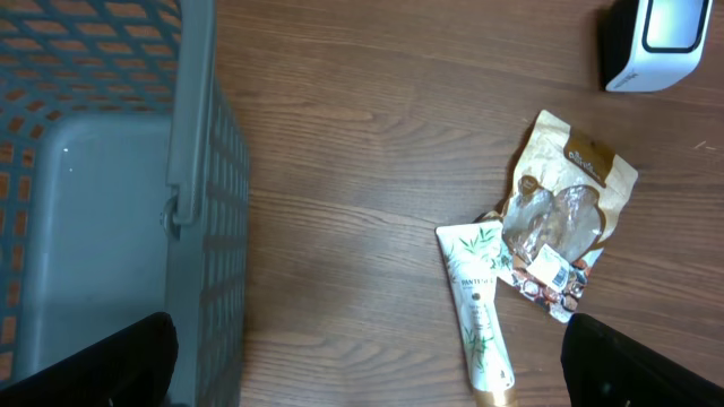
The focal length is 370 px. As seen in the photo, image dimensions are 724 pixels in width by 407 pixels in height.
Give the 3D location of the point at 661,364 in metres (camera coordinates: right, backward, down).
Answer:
(0.054, -0.066, 0.029)

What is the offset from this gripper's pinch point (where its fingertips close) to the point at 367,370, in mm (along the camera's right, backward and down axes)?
(5, -347, 167)

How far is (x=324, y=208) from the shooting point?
456 millimetres

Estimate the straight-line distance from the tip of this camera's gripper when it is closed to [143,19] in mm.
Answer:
288

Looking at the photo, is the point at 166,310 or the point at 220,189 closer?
the point at 166,310

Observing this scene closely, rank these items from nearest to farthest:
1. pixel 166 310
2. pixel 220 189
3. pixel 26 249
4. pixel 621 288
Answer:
pixel 166 310 → pixel 220 189 → pixel 26 249 → pixel 621 288

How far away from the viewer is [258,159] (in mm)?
457

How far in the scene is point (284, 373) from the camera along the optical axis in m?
0.436

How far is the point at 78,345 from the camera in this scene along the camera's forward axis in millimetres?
417

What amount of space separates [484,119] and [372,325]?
11.77 inches

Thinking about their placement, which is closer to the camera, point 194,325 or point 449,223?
point 194,325

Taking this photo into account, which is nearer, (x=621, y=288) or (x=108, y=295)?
(x=108, y=295)

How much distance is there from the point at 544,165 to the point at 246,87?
0.383m

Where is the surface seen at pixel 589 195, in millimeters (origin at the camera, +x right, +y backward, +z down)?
(279, -449, -11)

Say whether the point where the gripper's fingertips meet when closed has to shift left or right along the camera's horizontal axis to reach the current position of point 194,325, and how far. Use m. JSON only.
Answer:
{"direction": "left", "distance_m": 0.082}

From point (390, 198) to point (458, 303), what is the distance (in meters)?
0.151

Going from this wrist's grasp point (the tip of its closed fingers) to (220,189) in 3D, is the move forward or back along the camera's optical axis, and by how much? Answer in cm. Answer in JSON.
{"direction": "forward", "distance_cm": 18.3}

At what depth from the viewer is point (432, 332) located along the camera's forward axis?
0.451 meters

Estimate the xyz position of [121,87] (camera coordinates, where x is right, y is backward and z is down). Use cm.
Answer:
(-24.8, -37.3, -11.9)

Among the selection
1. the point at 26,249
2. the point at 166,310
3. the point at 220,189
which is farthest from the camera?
the point at 26,249

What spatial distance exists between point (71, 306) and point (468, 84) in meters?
0.554

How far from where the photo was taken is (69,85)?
14.42 inches

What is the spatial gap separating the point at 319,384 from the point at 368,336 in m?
0.081

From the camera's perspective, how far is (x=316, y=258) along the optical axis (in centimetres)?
45.1

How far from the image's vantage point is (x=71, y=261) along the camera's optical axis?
425mm

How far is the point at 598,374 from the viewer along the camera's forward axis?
7.5 centimetres

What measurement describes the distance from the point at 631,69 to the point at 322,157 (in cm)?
39.3
